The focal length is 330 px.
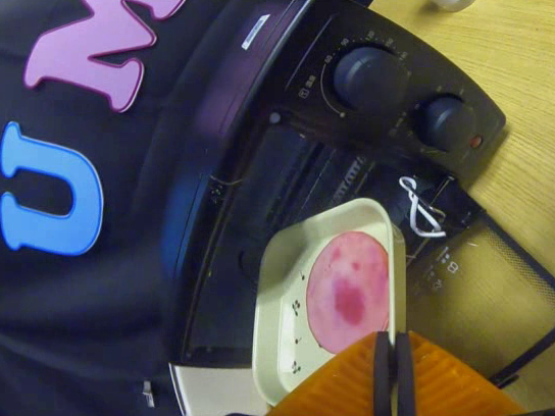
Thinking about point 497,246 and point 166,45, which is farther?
point 166,45

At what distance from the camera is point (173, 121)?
0.631 meters

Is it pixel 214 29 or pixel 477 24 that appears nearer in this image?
pixel 477 24

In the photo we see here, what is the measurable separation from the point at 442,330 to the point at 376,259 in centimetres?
12.5

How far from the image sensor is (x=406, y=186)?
20.8cm

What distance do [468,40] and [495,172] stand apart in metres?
0.174

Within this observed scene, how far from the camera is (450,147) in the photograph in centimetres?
17.7

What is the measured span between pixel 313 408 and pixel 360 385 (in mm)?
20

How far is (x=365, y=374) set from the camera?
0.103 metres

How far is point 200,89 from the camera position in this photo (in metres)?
0.604

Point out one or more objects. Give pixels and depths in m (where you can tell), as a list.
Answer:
- tray [287, 302]
- toaster oven [299, 128]: 0.163 m

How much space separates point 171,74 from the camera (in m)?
0.577

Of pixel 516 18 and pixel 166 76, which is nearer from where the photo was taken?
pixel 516 18

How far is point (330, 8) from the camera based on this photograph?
0.129 m

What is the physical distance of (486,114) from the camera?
183 millimetres

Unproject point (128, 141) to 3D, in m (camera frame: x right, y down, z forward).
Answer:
(-0.318, -0.147, 0.629)

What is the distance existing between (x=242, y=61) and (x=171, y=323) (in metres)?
0.206

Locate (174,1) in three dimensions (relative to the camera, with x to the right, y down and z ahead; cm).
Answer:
(-23.5, -42.1, 49.1)
